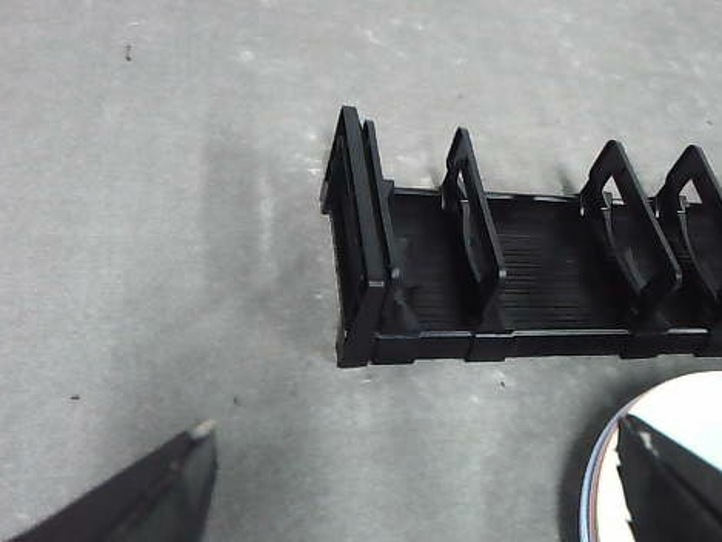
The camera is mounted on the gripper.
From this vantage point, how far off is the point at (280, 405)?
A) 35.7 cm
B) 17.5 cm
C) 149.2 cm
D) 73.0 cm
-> A)
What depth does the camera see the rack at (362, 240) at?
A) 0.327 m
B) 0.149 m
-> A)
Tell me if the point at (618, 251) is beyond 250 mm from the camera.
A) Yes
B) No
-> A)
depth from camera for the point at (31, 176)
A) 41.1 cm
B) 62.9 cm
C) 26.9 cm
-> A)
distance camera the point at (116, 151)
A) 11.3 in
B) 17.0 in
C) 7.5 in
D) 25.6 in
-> B)
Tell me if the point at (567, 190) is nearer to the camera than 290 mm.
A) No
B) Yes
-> A)
